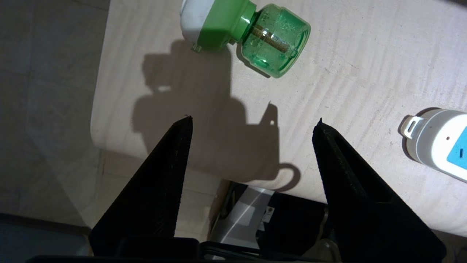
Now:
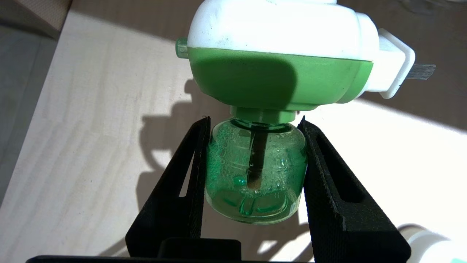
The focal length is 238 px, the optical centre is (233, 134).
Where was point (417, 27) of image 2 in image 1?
out of view
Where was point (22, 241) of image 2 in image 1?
[116, 113]
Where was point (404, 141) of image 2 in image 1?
[445, 35]
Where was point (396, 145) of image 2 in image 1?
[437, 39]
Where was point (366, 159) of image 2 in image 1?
[406, 51]
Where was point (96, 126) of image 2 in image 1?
[165, 13]
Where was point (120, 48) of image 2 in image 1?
out of view
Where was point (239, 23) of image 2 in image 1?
out of view
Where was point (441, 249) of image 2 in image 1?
[458, 123]
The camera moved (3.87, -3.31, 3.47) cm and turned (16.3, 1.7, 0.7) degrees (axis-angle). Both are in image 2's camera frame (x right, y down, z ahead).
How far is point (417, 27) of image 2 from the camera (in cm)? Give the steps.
In image 1: out of view, so can't triangulate
Depth: about 19.8 cm
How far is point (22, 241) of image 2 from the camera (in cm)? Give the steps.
In image 1: (116, 113)
Lens distortion: small
Without the rotation = (116, 113) rotated by (-16.3, -1.7, -0.7) degrees = (105, 183)
Shift in x = 105 - 22 = 83 px
Pixels from centre = 105 - 233 = -128 px
Depth = (focal length * move right - pixels from centre * move ahead) / shift = (238 * 3.87 - (-128) * 3.47) / 83 = (921.06 - (-444.16)) / 83 = 1365.22 / 83 = 16.4 cm
